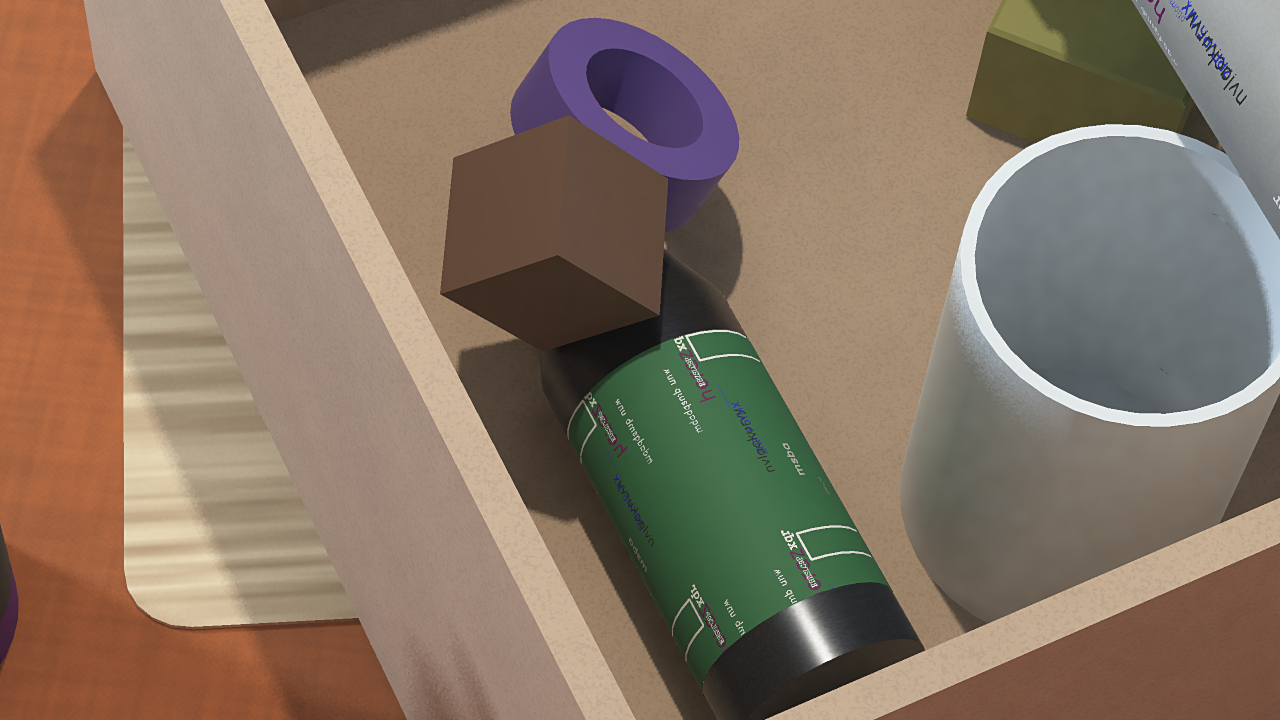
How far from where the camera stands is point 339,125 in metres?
0.796

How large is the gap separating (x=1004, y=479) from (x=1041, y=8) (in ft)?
0.490

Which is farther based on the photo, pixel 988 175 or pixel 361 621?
pixel 988 175

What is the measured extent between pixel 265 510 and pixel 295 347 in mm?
80

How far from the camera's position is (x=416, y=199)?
78.6cm

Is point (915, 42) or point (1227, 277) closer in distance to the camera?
point (1227, 277)

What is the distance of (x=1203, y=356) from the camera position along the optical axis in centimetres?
72.8

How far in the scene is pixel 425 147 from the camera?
794 millimetres

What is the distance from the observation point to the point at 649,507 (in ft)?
2.305

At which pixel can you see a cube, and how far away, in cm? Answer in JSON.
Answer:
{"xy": [555, 235], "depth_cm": 68.3}

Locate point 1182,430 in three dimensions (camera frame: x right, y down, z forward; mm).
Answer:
(111, 14, 646)

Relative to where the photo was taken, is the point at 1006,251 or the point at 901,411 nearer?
the point at 1006,251

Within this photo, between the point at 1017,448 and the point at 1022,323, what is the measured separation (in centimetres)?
8.2

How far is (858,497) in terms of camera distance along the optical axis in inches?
29.53

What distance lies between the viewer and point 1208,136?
2.650 feet

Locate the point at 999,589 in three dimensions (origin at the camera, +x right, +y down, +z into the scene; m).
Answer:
(0.082, 0.053, 0.720)

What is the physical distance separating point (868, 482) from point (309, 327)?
164 millimetres

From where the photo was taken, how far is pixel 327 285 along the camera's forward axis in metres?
0.613
